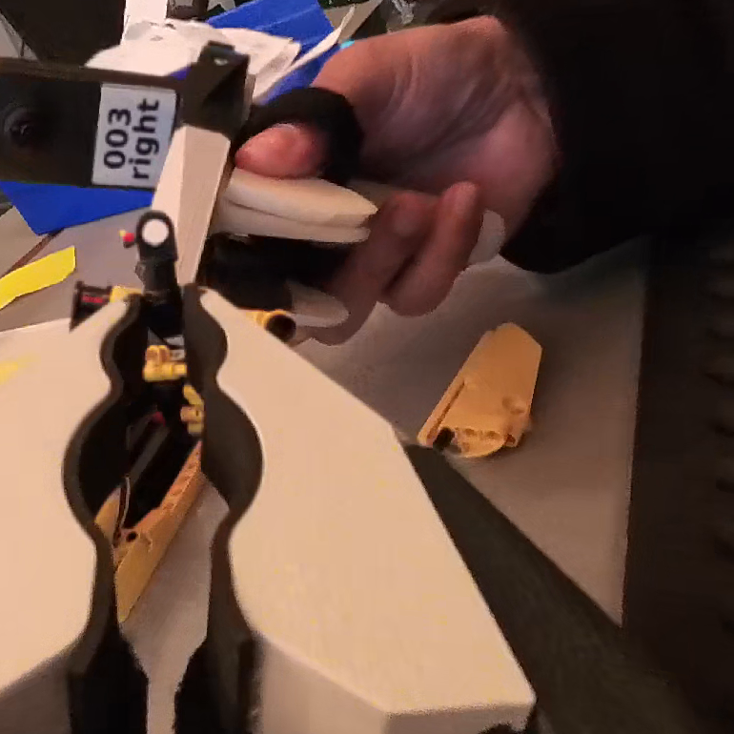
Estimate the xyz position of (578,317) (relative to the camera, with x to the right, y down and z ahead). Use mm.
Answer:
(79, -19, 337)

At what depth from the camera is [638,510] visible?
0.23m

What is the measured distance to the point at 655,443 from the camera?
24.8 cm

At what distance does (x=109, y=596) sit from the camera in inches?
2.82

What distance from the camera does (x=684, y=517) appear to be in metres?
0.22

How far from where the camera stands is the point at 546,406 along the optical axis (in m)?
0.30

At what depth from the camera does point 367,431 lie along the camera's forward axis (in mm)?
102

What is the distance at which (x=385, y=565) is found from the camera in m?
0.08

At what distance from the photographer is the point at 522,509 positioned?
0.26 metres

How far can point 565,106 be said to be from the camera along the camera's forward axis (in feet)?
0.99
